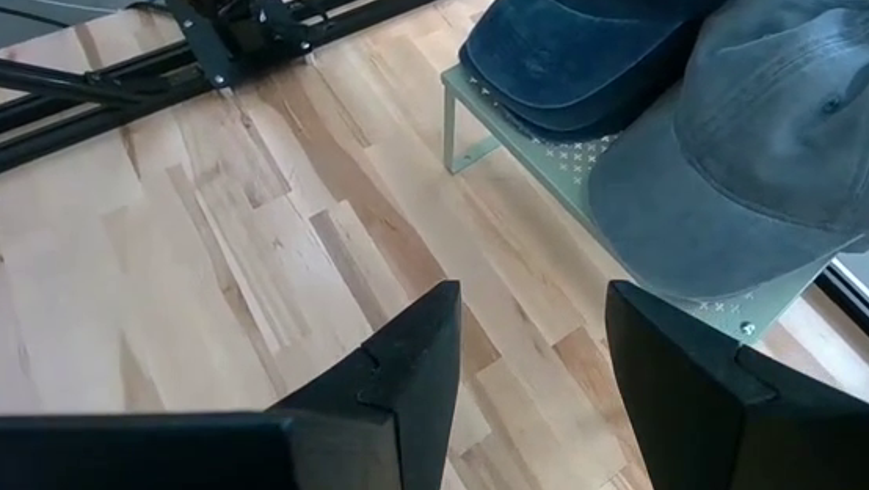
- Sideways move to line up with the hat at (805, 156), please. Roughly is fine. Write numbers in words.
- Right sixteen centimetres
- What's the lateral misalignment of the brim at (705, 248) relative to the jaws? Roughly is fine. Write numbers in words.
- Right twelve centimetres
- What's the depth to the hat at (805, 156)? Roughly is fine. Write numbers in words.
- Twenty-eight centimetres
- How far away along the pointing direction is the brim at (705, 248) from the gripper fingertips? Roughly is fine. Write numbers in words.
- Twenty centimetres
